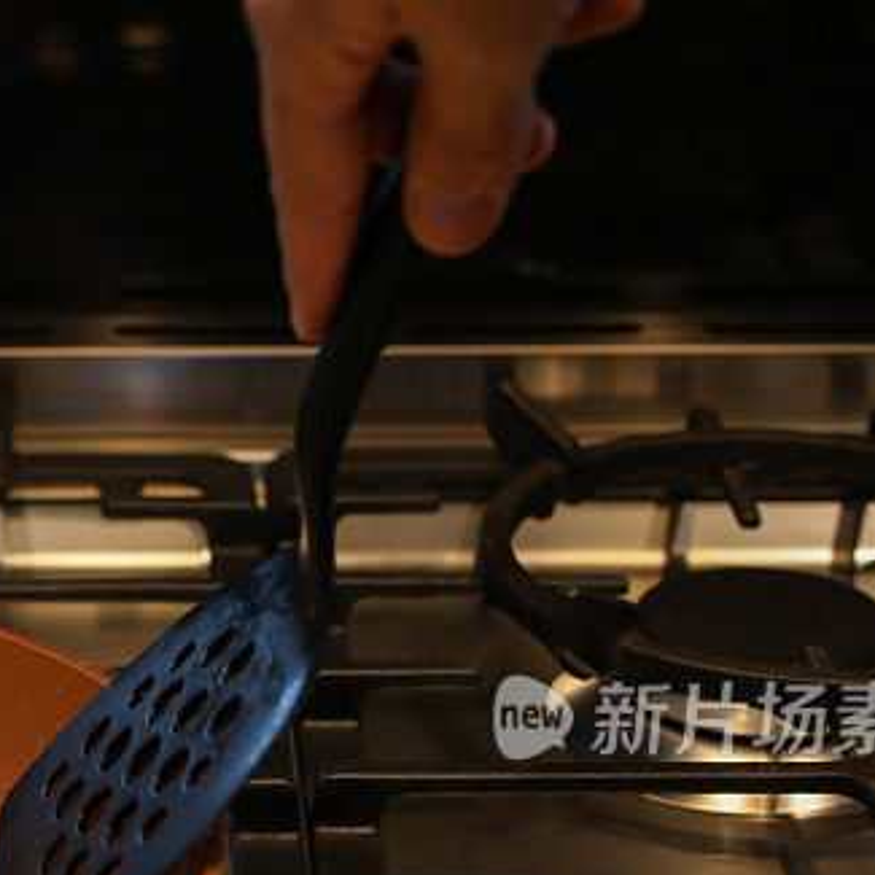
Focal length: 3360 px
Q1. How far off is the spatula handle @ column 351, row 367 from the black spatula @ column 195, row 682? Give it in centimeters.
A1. approx. 8.8 centimeters

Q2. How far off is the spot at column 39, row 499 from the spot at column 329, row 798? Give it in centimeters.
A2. approx. 23.4 centimeters

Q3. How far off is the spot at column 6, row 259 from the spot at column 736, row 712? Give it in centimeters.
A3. approx. 32.3 centimeters

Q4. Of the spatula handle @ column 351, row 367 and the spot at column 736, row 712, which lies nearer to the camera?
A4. the spatula handle @ column 351, row 367

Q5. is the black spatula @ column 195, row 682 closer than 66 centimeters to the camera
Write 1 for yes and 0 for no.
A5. 0

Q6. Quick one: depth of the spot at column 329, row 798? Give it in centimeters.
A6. approx. 93.0 centimeters

